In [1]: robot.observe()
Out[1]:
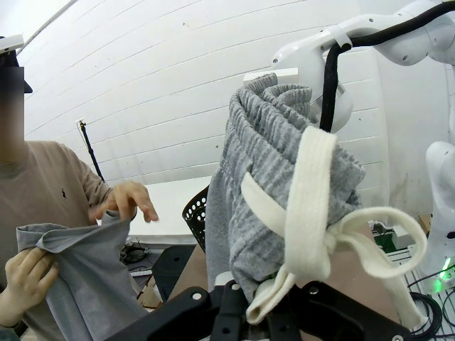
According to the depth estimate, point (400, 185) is 5.1 feet from the camera.
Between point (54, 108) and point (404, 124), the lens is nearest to point (404, 124).
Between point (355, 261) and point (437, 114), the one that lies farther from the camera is point (437, 114).
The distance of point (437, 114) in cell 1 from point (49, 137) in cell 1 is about 11.3 feet.
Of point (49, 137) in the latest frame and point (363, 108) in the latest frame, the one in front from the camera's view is point (363, 108) in the latest frame.
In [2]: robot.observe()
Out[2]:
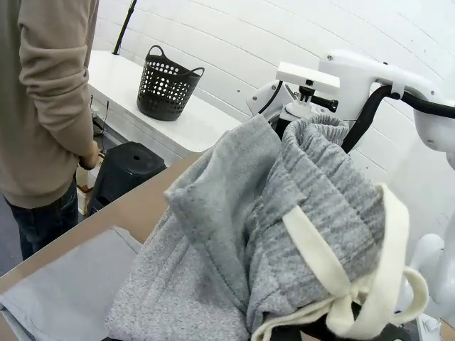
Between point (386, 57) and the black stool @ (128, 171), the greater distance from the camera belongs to point (386, 57).
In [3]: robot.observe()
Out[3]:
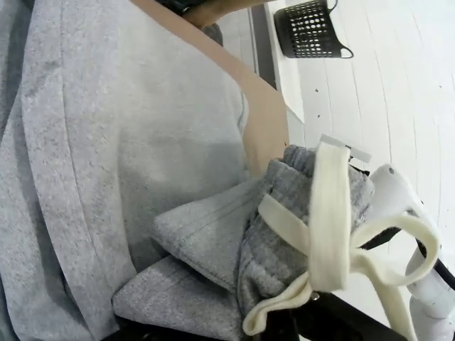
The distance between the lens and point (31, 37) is 0.3 feet.
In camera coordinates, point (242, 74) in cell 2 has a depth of 5.3 feet.
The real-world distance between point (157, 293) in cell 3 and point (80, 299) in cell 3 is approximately 0.2 feet.
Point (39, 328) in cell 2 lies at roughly 0.8 feet from the camera.
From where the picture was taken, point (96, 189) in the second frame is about 4.0 feet away.
